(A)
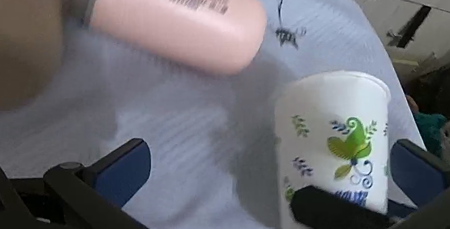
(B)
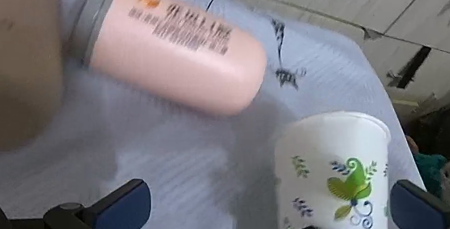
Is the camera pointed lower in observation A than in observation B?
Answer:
yes
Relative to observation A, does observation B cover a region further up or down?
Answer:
up
